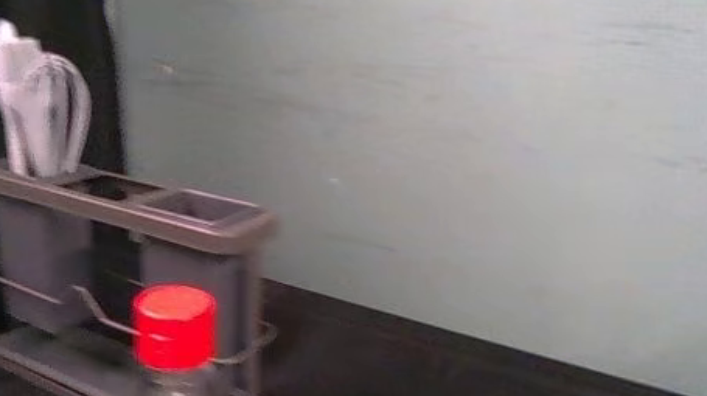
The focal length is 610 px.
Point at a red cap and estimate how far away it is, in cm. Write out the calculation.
Location: (174, 314)
Endpoints: (174, 284), (174, 368)
Apparent span = 368 - 284 = 84 px
True span ≈ 3.2 cm
Depth = focal length * true span / apparent span = 610 * 3.2 / 84 = 23.2 cm
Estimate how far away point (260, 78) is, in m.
0.94
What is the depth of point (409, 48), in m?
0.82
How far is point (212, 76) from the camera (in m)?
0.99
